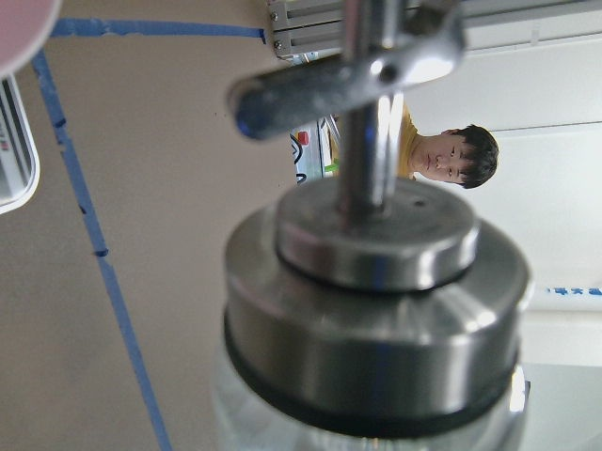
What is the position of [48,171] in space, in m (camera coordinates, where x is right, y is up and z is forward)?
(-0.133, 0.028, 0.229)

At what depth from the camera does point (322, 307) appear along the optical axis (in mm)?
176

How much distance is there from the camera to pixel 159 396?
313mm

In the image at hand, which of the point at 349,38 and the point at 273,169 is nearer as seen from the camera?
the point at 349,38

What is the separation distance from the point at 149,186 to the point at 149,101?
6.2 cm

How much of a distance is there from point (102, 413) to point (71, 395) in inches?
1.23

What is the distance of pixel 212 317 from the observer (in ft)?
1.281

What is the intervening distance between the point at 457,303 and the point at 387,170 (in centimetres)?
6.4

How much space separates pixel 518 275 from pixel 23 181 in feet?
0.774

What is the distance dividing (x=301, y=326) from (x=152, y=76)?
0.234m

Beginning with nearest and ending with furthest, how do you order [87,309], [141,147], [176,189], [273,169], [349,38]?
[349,38], [87,309], [141,147], [176,189], [273,169]

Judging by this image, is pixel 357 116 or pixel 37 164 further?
pixel 37 164

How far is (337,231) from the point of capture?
18.4cm

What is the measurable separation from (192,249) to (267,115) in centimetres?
23.6

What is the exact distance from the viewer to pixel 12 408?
0.204 meters

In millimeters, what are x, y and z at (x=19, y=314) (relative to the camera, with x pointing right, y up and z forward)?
(-136, -44, 209)

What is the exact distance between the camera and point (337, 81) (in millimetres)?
150

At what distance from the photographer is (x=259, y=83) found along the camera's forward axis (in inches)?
5.82

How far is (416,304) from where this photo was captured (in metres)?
0.179

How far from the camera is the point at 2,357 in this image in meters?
0.200

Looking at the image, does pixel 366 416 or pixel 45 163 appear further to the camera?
pixel 45 163

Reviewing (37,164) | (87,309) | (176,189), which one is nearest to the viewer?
(37,164)

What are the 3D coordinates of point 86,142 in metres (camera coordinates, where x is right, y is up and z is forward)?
(-0.126, 0.048, 0.254)
